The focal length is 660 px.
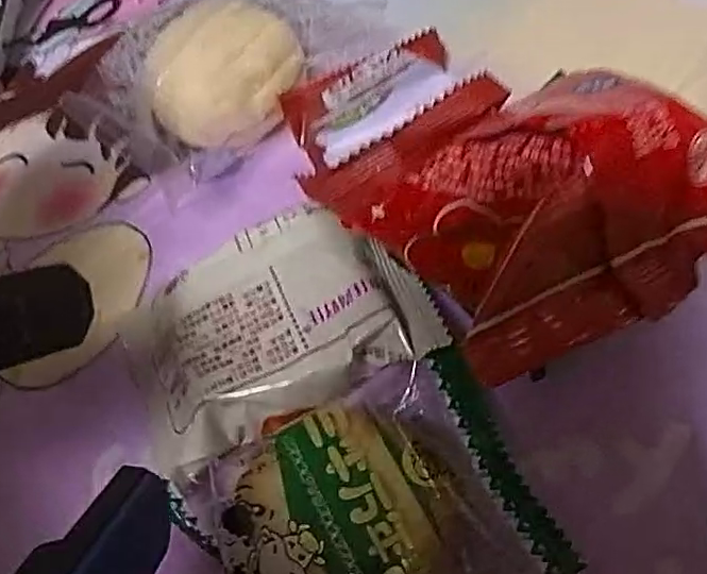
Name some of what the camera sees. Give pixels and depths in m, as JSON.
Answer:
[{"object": "green-labelled round cake", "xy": [351, 532], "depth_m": 0.127}, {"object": "pale bun", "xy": [223, 74], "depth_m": 0.203}, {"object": "red bag", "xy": [564, 202], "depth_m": 0.097}, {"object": "white packet", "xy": [276, 340], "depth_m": 0.159}]

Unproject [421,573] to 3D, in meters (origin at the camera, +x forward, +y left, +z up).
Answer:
(0.121, -0.012, -0.057)

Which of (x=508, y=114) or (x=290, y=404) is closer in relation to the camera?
(x=508, y=114)

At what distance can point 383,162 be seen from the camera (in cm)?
15.1

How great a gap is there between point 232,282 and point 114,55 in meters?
0.11

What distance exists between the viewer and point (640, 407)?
141 millimetres

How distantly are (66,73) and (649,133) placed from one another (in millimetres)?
283

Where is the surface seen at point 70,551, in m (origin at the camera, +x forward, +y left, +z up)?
(0.081, 0.041, -0.037)

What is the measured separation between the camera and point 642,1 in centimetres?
21.4

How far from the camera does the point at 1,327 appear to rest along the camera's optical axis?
0.11 m

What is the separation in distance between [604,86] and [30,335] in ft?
0.40

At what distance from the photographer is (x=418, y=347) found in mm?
150

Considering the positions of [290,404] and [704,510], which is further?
[290,404]

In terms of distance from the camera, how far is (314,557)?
12.5 centimetres

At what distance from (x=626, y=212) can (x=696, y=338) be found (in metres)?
0.07

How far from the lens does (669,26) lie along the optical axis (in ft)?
0.67

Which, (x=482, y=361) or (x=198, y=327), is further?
(x=198, y=327)

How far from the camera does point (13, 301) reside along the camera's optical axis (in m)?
0.12
